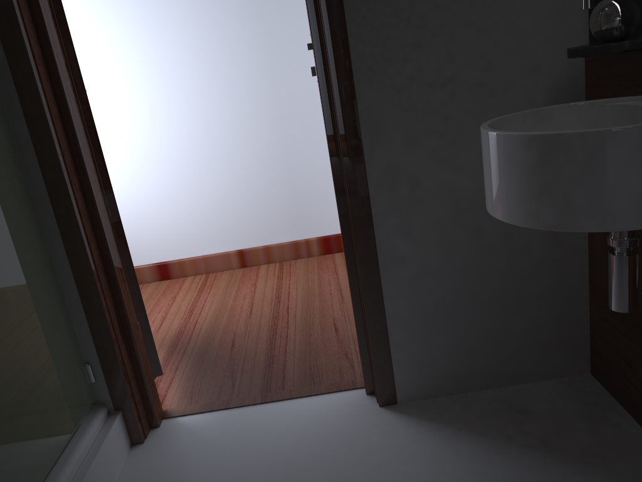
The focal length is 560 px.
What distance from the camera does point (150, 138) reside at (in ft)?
9.96

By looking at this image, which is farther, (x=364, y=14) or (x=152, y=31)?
(x=152, y=31)

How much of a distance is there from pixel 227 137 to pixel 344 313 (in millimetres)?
1242

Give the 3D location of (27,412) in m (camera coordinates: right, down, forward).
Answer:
(-0.70, 0.41, 1.33)

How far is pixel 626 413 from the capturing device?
1527 mm

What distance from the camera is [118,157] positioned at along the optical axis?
121 inches

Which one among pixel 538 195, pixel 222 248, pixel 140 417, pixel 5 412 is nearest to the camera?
pixel 538 195

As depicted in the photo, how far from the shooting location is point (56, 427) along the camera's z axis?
1442 millimetres

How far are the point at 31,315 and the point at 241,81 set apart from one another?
6.21ft

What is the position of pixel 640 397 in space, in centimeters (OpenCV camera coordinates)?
(83, 41, 145)

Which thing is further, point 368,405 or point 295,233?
point 295,233

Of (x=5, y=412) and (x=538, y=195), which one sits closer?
(x=538, y=195)

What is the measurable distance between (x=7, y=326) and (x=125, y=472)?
60 cm

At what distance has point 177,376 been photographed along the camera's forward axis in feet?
6.97

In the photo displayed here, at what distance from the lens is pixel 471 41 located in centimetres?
143

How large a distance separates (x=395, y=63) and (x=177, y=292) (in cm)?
199

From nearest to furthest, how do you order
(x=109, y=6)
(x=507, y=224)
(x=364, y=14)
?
1. (x=364, y=14)
2. (x=507, y=224)
3. (x=109, y=6)

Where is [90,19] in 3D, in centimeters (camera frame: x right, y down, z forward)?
(-118, -114, 286)

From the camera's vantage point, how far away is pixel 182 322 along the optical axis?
2610mm

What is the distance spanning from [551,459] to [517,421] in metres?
0.17

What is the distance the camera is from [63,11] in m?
1.55

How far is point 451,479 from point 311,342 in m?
0.92

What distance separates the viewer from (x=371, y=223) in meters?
1.56
